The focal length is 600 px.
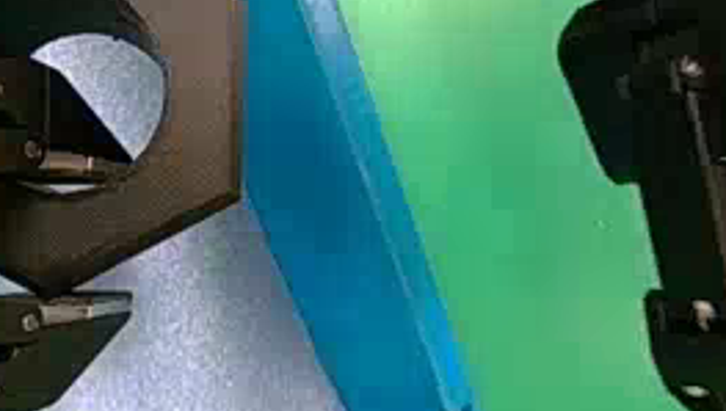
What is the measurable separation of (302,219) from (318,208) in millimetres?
16

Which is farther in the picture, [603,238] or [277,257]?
[603,238]

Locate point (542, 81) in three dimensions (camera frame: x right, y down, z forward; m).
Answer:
(0.145, -0.100, 0.484)

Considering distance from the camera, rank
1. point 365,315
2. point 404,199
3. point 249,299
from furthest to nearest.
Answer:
point 249,299 → point 365,315 → point 404,199

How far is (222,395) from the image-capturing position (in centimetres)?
28.8

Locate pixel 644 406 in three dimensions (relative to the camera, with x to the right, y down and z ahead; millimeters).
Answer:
(266, 191, 546)

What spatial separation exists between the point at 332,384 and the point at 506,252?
18.5 centimetres

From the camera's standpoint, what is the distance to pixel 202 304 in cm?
28.7

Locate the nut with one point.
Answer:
(200, 95)

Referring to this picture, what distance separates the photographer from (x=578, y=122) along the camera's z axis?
510 millimetres

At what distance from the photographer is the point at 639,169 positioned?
0.13 m

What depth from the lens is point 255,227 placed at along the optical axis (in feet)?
1.01

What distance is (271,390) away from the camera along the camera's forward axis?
0.30 meters

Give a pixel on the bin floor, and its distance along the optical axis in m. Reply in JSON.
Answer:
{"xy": [200, 343], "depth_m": 0.285}

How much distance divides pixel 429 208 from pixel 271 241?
131mm

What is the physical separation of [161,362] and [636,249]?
1.478ft

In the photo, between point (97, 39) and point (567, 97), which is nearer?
point (97, 39)

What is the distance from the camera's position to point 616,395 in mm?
521

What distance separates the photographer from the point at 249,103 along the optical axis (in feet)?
0.91
